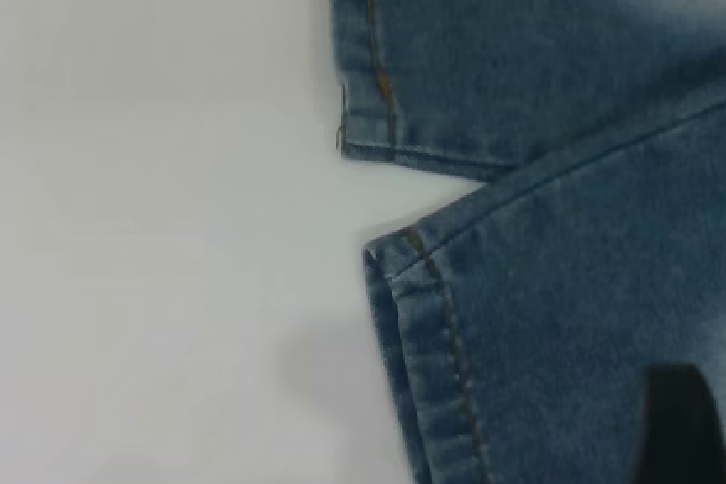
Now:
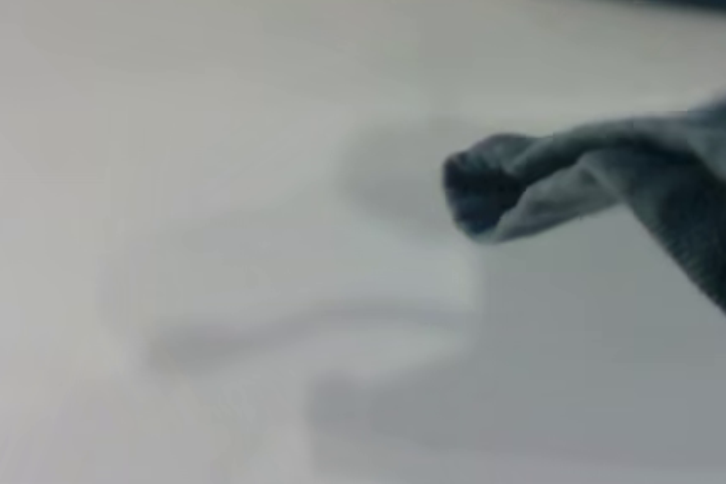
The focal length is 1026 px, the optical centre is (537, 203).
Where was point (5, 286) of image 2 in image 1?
[204, 370]
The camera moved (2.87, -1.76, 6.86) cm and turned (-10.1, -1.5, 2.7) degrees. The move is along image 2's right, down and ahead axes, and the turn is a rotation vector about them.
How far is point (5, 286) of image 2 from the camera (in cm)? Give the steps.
Match in image 1: (204, 370)
Lens distortion: too large to triangulate
Depth by eye ~ 21.3 cm
